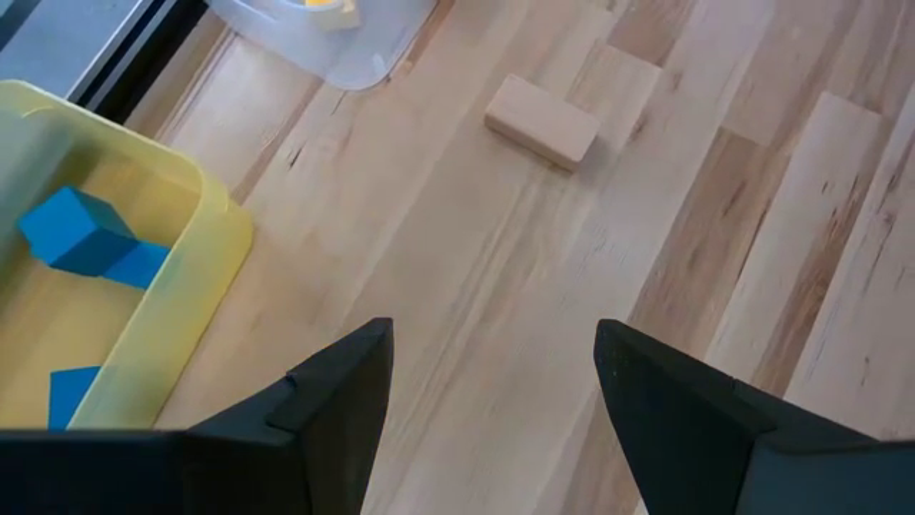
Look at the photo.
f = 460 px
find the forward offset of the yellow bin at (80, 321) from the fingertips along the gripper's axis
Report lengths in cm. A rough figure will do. 13 cm
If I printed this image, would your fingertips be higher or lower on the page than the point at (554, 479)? Higher
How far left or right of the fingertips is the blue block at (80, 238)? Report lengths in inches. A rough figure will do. Left 8 in
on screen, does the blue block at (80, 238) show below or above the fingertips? Above
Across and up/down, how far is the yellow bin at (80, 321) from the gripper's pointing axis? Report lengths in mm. Left 223 mm, down 63 mm
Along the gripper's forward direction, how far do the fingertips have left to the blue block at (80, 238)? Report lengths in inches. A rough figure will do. 4 in
